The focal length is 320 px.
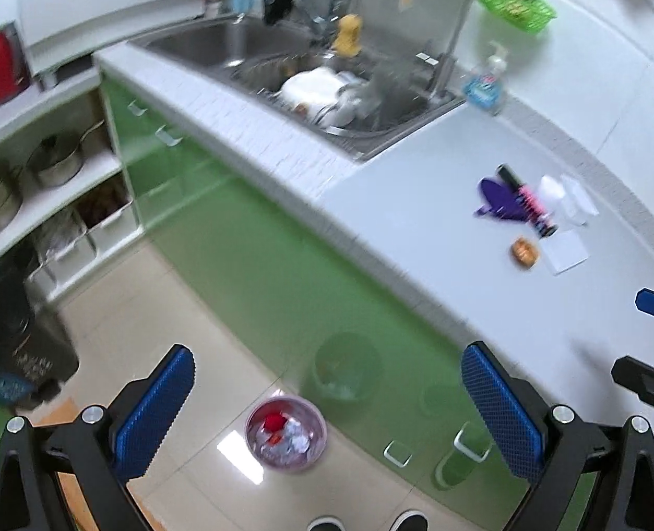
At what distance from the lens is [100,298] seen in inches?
40.33

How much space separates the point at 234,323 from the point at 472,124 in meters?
0.829

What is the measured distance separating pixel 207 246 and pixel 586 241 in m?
0.733

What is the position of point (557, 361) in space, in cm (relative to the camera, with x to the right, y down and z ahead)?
(23.3, 9.9, 25.3)

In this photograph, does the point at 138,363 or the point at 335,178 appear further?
the point at 138,363

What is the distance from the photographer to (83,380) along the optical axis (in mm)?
837

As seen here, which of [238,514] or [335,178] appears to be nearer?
[335,178]

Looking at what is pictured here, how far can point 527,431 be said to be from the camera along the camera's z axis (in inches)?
2.41

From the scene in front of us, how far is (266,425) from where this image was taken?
0.851m

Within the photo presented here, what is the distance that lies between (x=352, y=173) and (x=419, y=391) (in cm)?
31.1

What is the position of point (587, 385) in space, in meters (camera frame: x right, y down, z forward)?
(0.279, 0.131, 0.241)

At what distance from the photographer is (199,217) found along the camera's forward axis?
597mm

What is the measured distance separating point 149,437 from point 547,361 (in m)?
0.327

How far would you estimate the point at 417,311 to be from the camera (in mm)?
301

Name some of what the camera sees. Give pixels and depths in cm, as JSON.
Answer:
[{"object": "glossy tiled floor", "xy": [178, 323], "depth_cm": 104.0}, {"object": "shiny green cabinet fronts", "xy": [242, 253], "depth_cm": 54.9}]

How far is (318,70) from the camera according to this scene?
1.918 ft

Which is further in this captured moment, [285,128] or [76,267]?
[76,267]

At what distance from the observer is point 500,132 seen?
52.3cm
